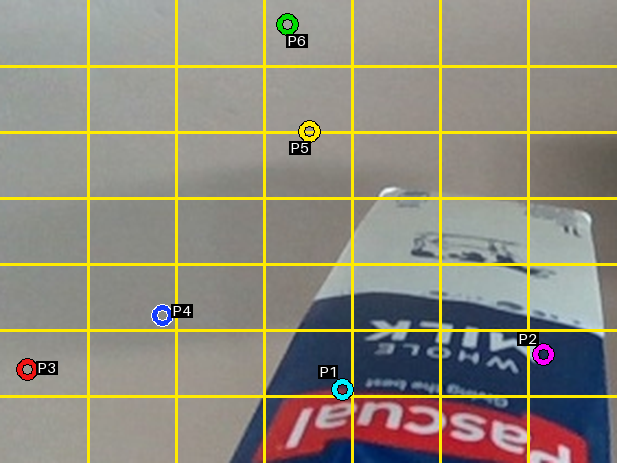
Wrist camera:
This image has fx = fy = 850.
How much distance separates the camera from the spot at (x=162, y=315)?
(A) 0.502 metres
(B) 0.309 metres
A
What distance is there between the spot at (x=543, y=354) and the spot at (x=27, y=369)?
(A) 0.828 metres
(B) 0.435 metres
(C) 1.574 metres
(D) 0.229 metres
B
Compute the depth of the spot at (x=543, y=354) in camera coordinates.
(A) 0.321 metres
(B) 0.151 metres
B
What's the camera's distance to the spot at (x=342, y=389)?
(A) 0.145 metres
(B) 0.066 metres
A
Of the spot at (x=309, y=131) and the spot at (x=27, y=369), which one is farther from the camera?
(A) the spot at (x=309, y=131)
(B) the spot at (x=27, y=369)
B
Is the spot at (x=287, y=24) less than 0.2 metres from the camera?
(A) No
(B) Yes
A
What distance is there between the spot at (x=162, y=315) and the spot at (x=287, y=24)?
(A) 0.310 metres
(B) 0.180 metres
B
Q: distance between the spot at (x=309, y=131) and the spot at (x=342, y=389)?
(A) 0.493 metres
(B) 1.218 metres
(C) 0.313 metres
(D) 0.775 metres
C
